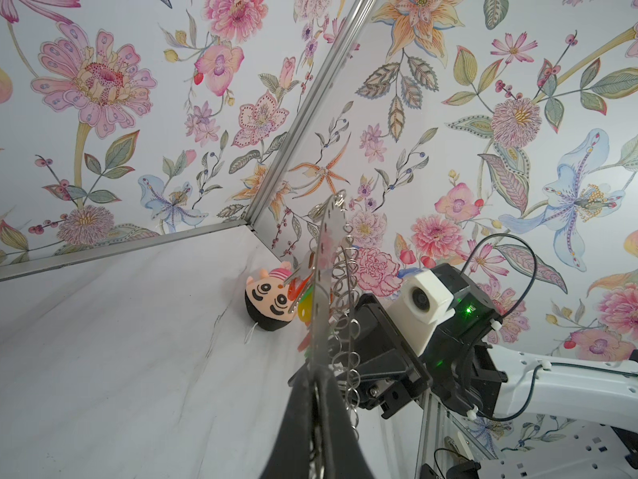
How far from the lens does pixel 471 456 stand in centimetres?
67.2

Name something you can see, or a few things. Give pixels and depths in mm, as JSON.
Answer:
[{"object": "plush toy", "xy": [268, 298], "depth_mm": 567}]

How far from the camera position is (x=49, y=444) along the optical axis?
0.313m

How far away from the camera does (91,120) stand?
0.409 meters

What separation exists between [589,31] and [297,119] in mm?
645

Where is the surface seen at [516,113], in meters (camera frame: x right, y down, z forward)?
(0.429, -0.258, 0.584)

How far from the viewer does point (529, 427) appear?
68.4cm

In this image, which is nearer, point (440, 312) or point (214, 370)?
point (440, 312)

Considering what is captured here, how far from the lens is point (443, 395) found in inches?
13.08

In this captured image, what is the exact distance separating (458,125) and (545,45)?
0.196m

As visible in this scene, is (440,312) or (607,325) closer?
(440,312)

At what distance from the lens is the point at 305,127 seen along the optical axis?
79.5 cm

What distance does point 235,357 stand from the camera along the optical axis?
20.46 inches

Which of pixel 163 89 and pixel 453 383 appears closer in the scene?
pixel 453 383

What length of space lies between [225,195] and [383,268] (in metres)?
0.501

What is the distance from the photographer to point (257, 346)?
1.859 feet

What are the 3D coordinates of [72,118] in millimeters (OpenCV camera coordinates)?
(-366, -168, 389)

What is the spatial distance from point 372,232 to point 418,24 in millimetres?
490
